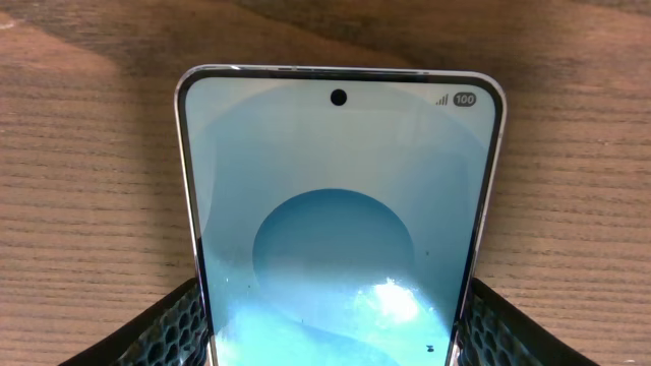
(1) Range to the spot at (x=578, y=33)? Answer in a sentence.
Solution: Its depth is about 7.1cm.
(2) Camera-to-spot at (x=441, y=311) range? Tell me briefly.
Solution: Somewhere near 8.6cm.
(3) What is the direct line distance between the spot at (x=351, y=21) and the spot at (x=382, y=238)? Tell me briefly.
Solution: Around 4.9cm, point to point.
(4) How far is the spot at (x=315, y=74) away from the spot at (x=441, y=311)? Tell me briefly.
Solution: Close to 6.7cm.
